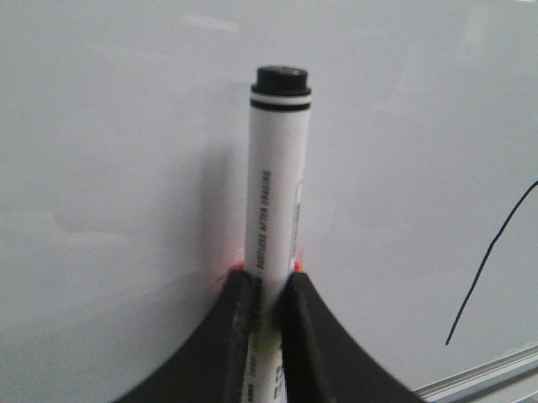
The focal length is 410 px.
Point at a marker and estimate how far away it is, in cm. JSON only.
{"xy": [281, 92], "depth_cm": 9.3}
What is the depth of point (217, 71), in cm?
11.4
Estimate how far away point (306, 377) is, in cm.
7.2
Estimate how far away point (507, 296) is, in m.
0.24
